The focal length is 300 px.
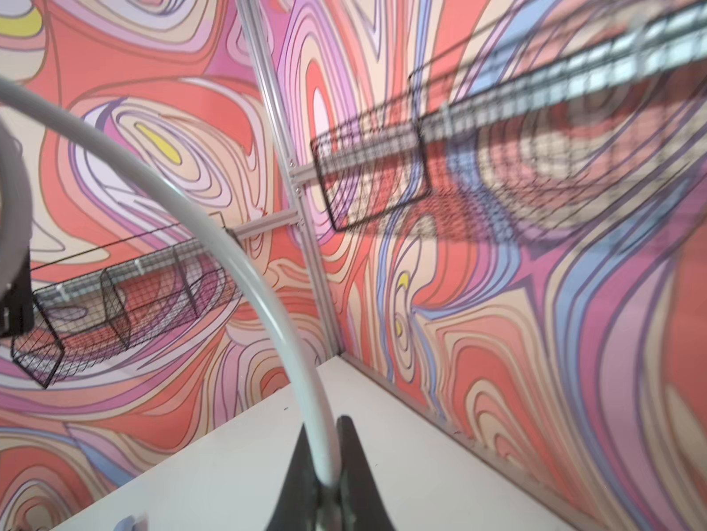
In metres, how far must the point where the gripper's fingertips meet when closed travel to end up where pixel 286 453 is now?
0.528

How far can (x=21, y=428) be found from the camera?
19.43 inches

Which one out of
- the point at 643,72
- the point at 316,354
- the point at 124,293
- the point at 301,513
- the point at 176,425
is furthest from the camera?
the point at 316,354

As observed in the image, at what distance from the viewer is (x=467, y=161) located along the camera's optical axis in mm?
387

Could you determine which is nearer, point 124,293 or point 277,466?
point 277,466

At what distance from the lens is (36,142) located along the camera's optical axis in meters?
0.471

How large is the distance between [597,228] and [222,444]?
2.254ft

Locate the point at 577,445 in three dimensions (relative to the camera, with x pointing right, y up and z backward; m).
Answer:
(0.274, -0.207, -0.395)

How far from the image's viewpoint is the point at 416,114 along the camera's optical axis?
0.425m

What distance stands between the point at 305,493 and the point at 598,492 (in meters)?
0.492

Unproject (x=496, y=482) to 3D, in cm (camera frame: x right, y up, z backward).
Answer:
(19.3, -27.8, -42.9)

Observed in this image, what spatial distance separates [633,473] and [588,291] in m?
0.195

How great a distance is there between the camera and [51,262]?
0.484 m

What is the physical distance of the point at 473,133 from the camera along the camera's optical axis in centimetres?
36.9

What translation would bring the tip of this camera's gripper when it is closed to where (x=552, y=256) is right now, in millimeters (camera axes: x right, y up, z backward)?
(225, 59, -255)

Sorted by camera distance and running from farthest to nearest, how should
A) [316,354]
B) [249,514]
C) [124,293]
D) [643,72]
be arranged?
[316,354] → [124,293] → [249,514] → [643,72]

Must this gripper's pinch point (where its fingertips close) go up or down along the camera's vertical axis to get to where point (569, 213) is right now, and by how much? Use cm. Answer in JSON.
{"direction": "up", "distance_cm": 9.9}

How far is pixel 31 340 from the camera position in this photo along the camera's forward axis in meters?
0.472

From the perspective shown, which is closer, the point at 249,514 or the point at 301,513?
the point at 301,513

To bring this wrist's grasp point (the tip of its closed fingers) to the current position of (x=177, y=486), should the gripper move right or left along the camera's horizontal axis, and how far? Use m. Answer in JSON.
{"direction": "left", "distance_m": 0.313}

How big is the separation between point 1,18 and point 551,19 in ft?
2.605

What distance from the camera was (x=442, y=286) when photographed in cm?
49.0

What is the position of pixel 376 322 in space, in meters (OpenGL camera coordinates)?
(0.047, -0.117, -0.667)

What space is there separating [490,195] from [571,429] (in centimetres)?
28.7

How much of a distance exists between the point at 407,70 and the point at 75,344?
0.727 m

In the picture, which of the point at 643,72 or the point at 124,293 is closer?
the point at 643,72

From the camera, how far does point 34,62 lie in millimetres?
461
